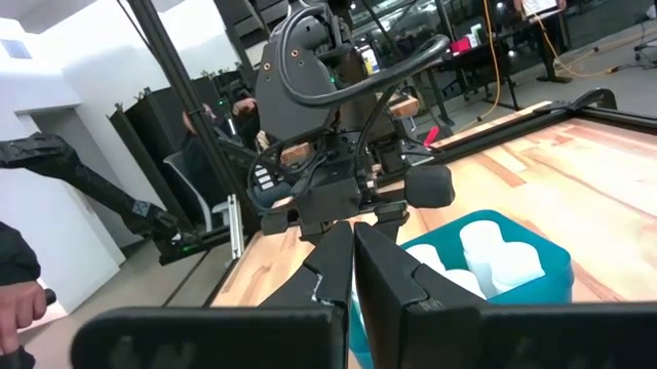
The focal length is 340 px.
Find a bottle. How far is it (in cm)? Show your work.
Pixel: (516, 268)
Opposite edges: (492, 273), (537, 254)
Apparent span = sqrt((537 - 492)^2 + (273 - 254)^2) = 49 px
Real span: about 3.7 cm
Distance = focal length * real span / apparent span = 340 * 3.7 / 49 = 25.7 cm
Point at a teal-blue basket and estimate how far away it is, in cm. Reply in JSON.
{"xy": [548, 290], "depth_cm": 25.0}
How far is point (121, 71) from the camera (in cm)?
373.4
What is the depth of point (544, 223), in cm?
40.1
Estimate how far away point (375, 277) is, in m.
0.078
